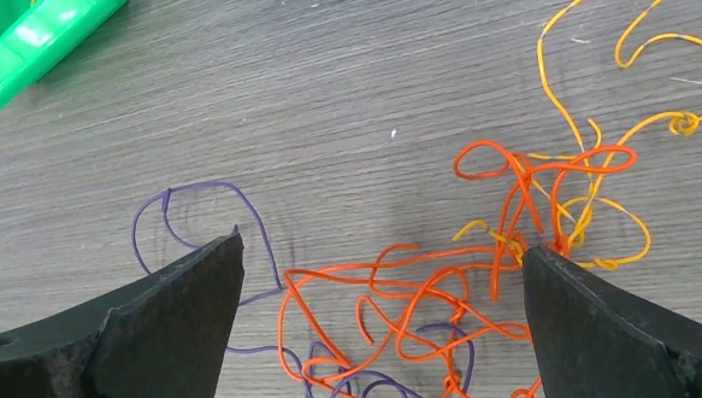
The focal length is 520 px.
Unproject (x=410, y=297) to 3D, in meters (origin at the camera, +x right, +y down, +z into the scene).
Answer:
(0.028, 0.046, 0.244)

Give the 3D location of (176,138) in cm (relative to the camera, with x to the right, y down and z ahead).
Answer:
(-10.5, -3.7, 32.3)

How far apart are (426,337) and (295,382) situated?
74 millimetres

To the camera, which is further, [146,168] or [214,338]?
[146,168]

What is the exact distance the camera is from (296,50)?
0.958ft

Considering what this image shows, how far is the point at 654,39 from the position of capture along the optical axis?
0.688ft

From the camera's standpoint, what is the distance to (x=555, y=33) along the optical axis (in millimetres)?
230

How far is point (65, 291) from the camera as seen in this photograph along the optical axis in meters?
0.348

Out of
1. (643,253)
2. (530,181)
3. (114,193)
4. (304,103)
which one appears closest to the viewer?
(643,253)

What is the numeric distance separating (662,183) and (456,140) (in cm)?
9.0

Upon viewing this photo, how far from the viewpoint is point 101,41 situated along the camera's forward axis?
0.365 m

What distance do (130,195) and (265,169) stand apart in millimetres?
100

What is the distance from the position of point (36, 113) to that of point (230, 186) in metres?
0.196

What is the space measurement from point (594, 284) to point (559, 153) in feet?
0.420

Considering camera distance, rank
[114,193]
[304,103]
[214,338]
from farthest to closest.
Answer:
1. [114,193]
2. [304,103]
3. [214,338]

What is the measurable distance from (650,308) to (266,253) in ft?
0.707

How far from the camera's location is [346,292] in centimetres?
26.0

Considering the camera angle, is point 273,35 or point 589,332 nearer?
point 589,332

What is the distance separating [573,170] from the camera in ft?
0.712

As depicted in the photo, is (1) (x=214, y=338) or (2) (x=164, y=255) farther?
(2) (x=164, y=255)

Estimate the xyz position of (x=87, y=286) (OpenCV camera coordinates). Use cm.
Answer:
(-16.5, 5.5, 34.0)

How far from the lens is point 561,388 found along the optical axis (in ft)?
0.373

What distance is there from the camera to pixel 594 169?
21.2 cm
